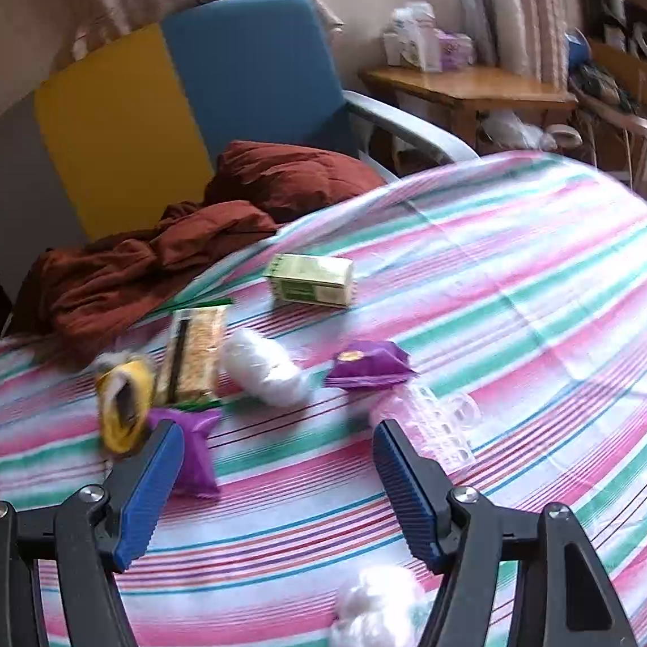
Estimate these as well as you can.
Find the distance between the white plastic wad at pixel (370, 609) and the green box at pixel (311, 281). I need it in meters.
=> Looks like 0.236 m.
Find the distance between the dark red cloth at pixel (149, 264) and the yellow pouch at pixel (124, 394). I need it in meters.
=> Looks like 0.166 m.
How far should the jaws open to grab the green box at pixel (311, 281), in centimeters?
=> Just about 4.2 cm.
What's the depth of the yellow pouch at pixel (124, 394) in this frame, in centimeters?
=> I'd say 23.0 cm.
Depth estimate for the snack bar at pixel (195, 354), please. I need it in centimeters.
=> That's 27.1 cm.
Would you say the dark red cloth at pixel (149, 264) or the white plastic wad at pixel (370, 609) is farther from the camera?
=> The dark red cloth, I'd say.
